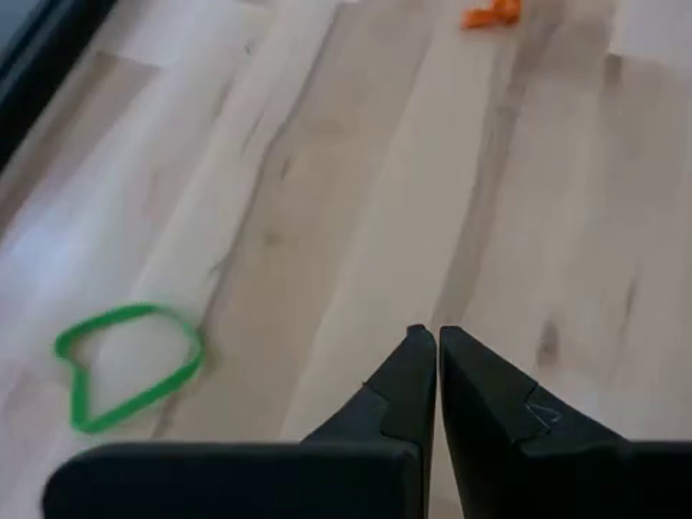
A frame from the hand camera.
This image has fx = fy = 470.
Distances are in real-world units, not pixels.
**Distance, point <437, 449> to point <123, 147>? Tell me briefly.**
Around 8.2 inches.

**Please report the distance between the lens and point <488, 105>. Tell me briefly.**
Approximately 8.8 inches.

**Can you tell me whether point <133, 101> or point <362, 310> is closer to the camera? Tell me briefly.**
Point <362, 310>, I think.

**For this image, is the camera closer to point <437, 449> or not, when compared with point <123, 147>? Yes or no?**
Yes.

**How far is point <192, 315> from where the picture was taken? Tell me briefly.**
Approximately 8.3 inches.

